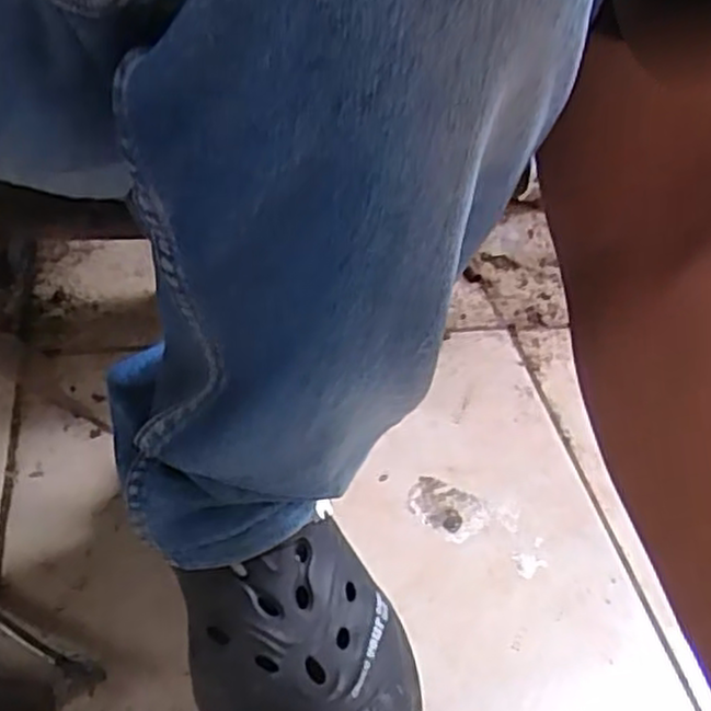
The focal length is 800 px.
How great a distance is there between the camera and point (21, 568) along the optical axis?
1.596 ft

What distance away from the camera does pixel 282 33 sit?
0.619 ft

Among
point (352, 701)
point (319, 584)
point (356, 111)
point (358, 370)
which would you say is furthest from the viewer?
point (319, 584)

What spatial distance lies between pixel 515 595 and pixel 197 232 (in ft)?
1.123

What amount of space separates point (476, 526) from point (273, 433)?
0.283 meters

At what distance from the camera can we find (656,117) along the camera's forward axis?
27.8cm

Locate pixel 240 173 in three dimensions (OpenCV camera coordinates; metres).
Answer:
(-0.031, -0.048, 0.224)

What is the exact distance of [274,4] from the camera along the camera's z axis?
0.601ft

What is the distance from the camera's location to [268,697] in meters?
0.384

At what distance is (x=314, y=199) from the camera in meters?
0.218

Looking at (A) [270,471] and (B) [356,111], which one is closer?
(B) [356,111]

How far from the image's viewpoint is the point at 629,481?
0.279 meters

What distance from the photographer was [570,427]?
0.613m

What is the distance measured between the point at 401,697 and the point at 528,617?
0.376ft

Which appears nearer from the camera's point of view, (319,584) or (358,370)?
(358,370)

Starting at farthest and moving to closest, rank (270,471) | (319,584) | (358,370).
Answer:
(319,584) → (270,471) → (358,370)

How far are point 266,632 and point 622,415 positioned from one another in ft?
0.720

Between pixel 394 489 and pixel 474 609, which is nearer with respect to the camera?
pixel 474 609

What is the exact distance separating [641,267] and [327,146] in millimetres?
131

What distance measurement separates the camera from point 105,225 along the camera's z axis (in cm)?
56.3

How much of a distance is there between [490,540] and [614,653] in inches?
4.16

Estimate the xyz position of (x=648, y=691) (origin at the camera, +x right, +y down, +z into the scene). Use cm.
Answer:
(17.4, 20.0, 45.5)

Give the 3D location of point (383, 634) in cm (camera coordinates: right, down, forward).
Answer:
(1.6, 15.5, 42.8)
